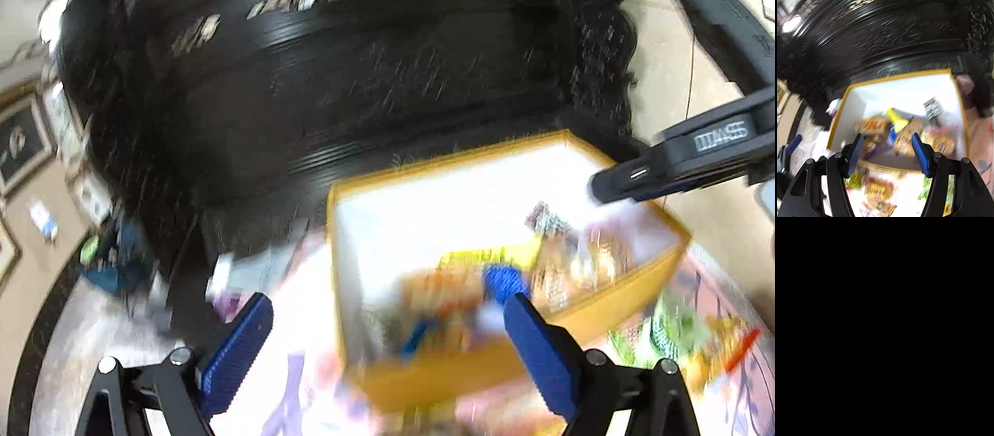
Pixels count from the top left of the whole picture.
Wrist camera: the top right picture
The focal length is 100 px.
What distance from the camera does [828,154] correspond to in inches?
14.57

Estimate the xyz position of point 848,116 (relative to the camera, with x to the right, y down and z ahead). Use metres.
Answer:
(-0.121, 0.027, 0.315)

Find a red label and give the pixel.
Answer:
[876,198]

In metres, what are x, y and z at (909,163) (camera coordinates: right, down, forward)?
(0.064, 0.148, 0.242)

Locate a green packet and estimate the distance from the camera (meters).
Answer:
[925, 187], 0.190 meters

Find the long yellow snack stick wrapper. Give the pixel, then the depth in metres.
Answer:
(897,120), 0.268 metres

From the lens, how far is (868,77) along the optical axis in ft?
1.226

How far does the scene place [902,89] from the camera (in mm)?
312

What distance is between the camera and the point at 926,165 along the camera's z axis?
68 mm

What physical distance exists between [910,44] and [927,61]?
0.082 m

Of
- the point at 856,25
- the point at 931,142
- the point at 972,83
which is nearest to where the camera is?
the point at 931,142

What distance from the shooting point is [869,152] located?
0.288 metres

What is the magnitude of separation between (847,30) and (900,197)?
506mm

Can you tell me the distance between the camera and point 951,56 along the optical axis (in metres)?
0.259

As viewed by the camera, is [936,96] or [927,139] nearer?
[927,139]

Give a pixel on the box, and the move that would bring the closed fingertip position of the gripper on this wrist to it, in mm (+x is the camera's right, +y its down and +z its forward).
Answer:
(839,123), offset (-141, 7, 149)

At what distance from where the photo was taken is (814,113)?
37.5 cm

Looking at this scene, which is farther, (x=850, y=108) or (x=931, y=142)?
(x=850, y=108)

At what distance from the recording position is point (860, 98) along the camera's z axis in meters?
0.380

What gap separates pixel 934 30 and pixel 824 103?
0.532 metres

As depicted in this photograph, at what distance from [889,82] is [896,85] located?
0.93 inches
